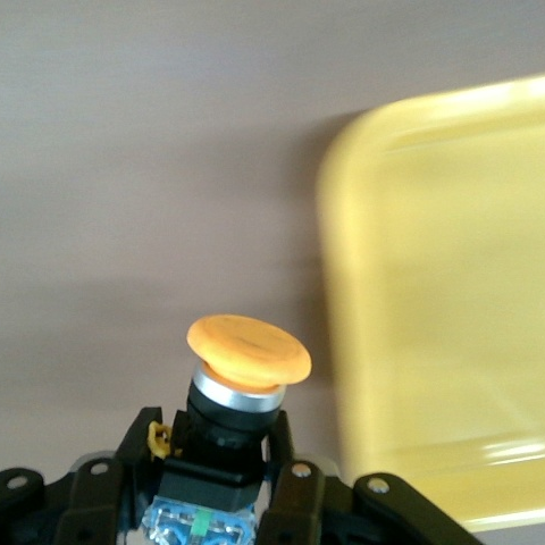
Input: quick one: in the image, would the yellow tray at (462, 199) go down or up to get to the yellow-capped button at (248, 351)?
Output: down
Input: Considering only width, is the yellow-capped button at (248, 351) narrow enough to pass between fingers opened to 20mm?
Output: Nope
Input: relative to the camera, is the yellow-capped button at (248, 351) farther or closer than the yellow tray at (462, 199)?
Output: closer
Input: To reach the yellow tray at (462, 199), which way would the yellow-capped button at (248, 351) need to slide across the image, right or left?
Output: right
